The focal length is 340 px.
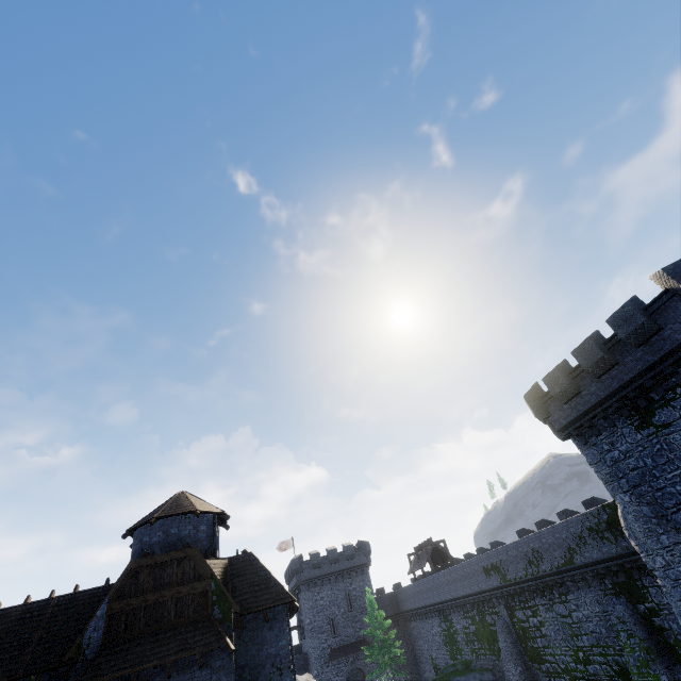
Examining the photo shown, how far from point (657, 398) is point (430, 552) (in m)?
36.2

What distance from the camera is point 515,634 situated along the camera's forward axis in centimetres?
2902

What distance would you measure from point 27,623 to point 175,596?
27.9 feet

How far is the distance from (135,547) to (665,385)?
98.1 ft

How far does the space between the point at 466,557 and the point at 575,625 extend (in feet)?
59.0

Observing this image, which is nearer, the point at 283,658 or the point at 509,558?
the point at 283,658

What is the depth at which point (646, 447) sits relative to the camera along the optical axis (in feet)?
54.3

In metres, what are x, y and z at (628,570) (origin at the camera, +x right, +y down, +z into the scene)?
(17.25, 13.81, 20.41)

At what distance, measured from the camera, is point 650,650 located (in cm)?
1877

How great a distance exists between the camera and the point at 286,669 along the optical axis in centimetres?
1762

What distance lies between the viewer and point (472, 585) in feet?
109

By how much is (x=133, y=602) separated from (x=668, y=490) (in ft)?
83.3

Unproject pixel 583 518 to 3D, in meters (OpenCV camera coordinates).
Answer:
(15.99, 11.72, 22.39)

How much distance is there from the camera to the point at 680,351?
48.8 feet

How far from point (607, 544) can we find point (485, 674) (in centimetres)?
1902

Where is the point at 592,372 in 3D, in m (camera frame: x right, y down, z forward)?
(13.31, 1.72, 18.02)

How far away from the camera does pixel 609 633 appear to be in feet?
70.9

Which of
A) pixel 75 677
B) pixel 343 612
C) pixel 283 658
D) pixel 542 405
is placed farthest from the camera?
pixel 343 612

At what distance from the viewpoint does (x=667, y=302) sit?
49.6ft

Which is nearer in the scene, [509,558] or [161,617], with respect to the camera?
[161,617]

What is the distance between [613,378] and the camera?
17.4m

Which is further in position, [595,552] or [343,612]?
[343,612]

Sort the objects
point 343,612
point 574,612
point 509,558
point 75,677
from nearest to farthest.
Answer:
point 75,677 < point 574,612 < point 509,558 < point 343,612
